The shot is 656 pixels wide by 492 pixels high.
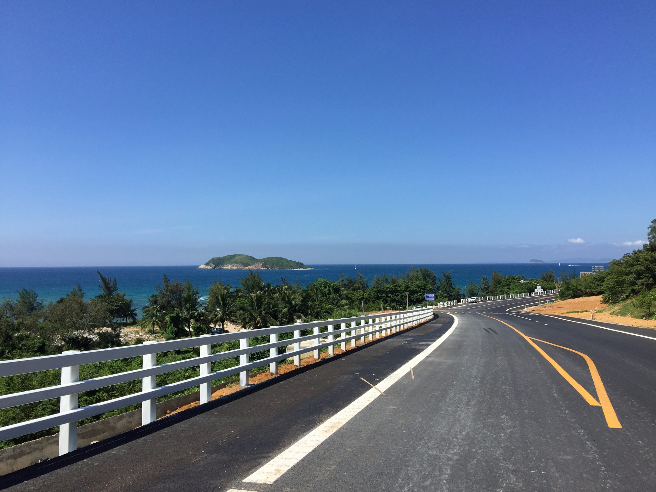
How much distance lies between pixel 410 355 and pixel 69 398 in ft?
31.2

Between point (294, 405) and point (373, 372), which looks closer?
point (294, 405)

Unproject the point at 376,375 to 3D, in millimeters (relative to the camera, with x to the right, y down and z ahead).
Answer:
(1049, 2776, 9875)

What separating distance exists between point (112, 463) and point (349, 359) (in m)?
8.40

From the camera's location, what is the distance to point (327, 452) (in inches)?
197

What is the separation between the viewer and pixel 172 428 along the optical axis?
6.05 meters

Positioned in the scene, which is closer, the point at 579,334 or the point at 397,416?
the point at 397,416

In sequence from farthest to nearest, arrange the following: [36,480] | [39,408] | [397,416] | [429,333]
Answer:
[429,333] > [39,408] > [397,416] > [36,480]

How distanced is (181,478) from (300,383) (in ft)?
16.0

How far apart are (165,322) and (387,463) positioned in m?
73.7

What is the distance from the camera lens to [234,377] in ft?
35.3

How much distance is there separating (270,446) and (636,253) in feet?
173

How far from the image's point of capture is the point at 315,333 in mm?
12961

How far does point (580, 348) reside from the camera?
1448 centimetres

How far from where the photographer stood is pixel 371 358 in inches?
500

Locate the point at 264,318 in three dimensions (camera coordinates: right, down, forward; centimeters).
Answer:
(-779, 893, 5631)

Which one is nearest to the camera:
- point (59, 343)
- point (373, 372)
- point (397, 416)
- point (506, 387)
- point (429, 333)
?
point (397, 416)

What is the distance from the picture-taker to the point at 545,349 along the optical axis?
14.1 m

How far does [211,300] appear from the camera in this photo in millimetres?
72062

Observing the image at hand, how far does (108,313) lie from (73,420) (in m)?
72.7

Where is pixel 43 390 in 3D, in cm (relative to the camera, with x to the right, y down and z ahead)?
(-300, 152, 485)

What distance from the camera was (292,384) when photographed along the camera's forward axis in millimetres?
9070

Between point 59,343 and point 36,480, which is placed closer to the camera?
point 36,480
